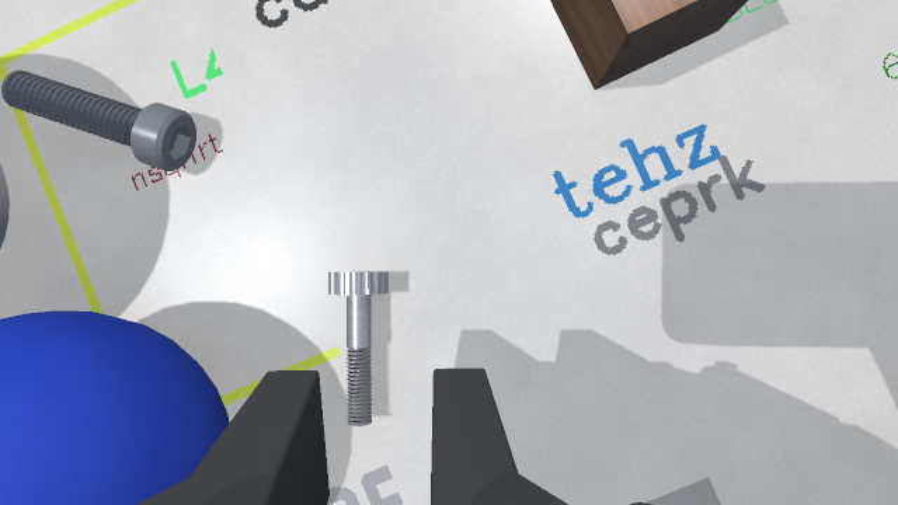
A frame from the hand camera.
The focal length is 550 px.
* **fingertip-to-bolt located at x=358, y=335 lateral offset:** left by 10 millimeters
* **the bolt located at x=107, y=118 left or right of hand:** left
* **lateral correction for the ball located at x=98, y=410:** left
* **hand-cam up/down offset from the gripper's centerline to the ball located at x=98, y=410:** up by 1 millimeter
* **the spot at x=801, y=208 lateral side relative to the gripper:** right
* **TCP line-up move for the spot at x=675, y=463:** right by 66 millimeters, then down by 35 millimeters
